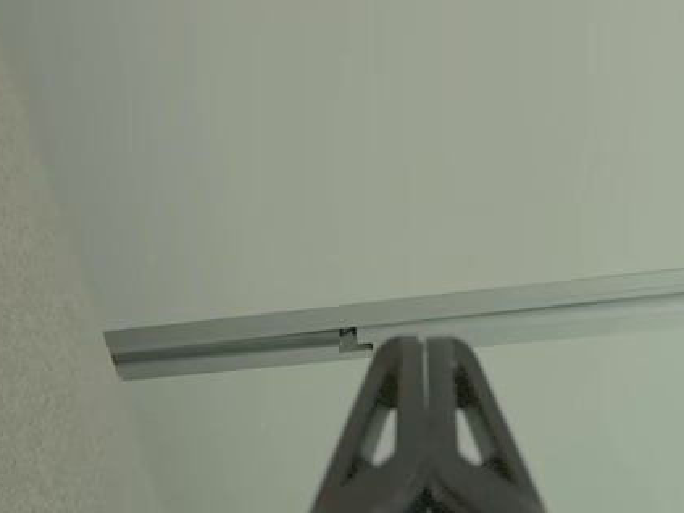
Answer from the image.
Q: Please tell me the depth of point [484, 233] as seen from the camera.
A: About 0.733 m from the camera.
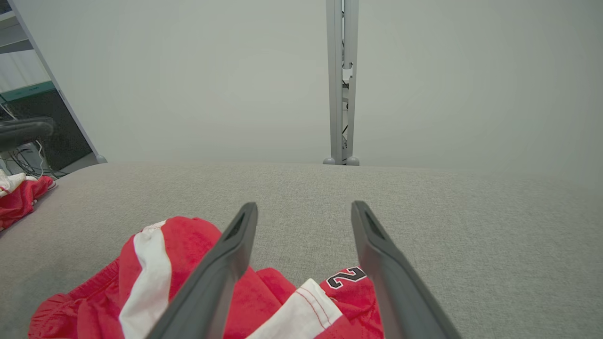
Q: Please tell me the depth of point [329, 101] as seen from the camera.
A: About 0.635 m from the camera.
